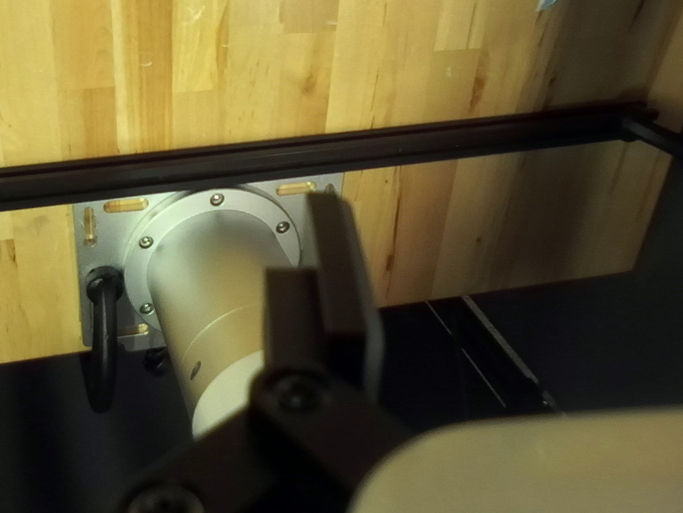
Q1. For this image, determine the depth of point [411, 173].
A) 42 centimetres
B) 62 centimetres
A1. B)

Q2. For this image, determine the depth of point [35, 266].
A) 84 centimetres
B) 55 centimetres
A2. B)

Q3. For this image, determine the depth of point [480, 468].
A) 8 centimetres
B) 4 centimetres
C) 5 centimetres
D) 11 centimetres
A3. A)

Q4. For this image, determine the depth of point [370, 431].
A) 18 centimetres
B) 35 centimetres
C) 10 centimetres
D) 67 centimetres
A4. C)

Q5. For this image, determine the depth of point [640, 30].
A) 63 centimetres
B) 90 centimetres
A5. A)

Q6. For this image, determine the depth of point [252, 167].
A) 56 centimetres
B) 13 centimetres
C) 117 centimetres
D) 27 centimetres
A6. A)

